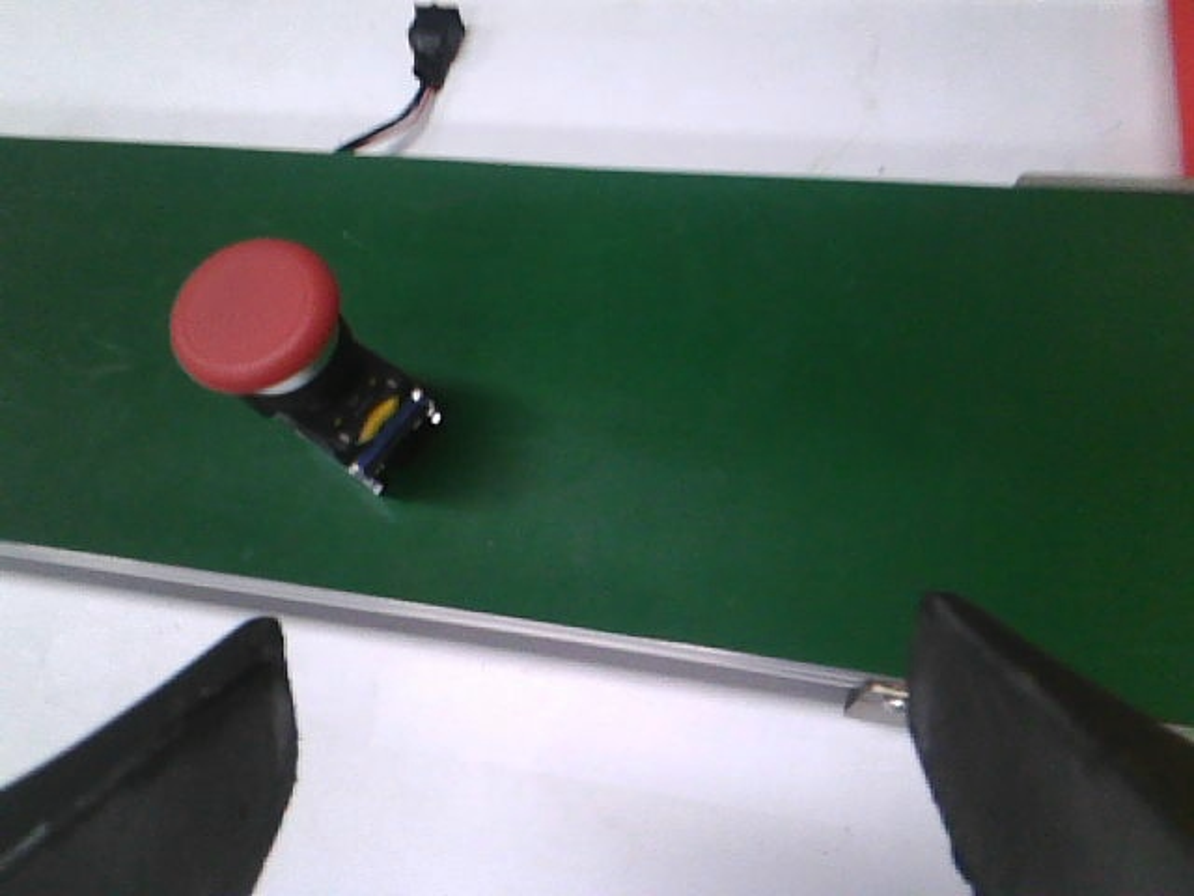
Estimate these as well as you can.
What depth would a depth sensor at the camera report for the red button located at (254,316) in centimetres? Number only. 19.7
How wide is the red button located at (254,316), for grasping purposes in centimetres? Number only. 3.7
